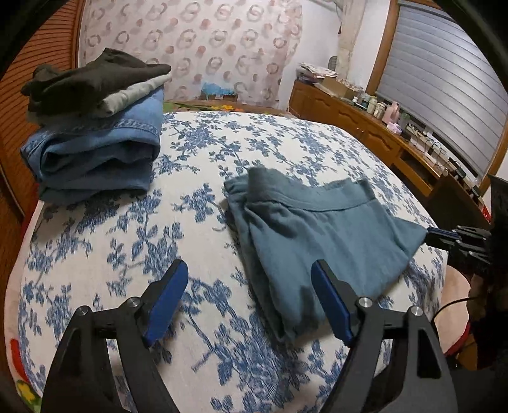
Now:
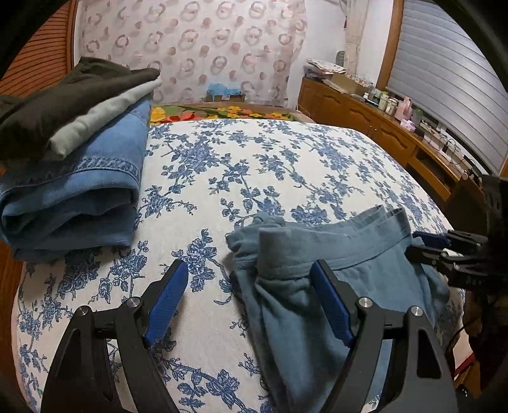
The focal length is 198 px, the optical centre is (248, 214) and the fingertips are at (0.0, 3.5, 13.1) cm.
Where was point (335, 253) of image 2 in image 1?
[305, 199]
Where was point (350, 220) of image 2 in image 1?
[321, 186]
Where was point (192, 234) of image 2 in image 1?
[196, 186]
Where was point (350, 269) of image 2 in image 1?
[318, 213]
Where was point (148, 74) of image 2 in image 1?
[162, 68]
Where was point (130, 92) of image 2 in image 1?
[152, 80]
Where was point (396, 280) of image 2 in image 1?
[361, 230]
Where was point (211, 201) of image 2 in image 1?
[211, 166]
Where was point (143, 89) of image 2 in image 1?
[160, 80]
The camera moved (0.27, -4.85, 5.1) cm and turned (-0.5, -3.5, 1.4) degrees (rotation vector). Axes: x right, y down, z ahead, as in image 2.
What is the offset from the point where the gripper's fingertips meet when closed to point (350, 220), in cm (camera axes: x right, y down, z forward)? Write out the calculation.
Match in image 1: (321, 186)
Lens distortion: too large to triangulate
Depth ~ 18.8 cm
Right of the camera ~ 10.7 cm
Down from the camera ~ 0.6 cm
Offset = (right, down, depth) - fingertips = (10.7, 0.6, 18.8) - (0.0, 3.5, 13.1) = (10.7, -2.9, 5.7) cm
If I closed now, would that point be between the fingertips? no
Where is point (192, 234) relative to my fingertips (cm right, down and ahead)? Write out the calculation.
Match in image 1: (196, 186)
Lens distortion: small
With the camera's turn undone = (196, 186) rotated by (0.5, 3.5, -1.4) degrees = (208, 186)
Shift in y = 186 - 234 = -48 px
Pixels from centre = 186 - 214 = -28 px
Depth = (focal length * move down - pixels from centre * move ahead) / shift = (198 * (-4.85) - (-28) * 5.1) / (-48) = (-960.3 - (-142.8)) / (-48) = -817.5 / (-48) = 17.0 cm
Right of the camera ~ -5.0 cm
Down from the camera ~ 1.7 cm
Offset = (right, down, depth) - fingertips = (-5.0, 1.7, 17.0) - (0.0, 3.5, 13.1) = (-5.0, -1.8, 3.9) cm
If I closed now, would that point be between the fingertips? no
